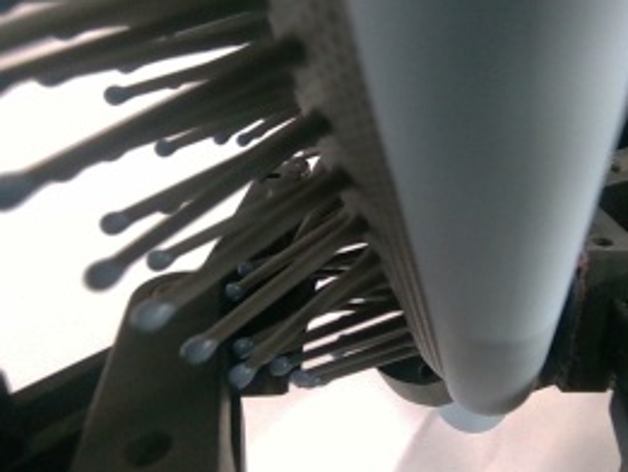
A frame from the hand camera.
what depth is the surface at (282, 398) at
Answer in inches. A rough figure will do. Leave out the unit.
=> 8
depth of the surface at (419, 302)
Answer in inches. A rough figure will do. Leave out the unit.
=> 3
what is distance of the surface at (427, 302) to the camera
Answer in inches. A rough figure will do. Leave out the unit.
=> 3
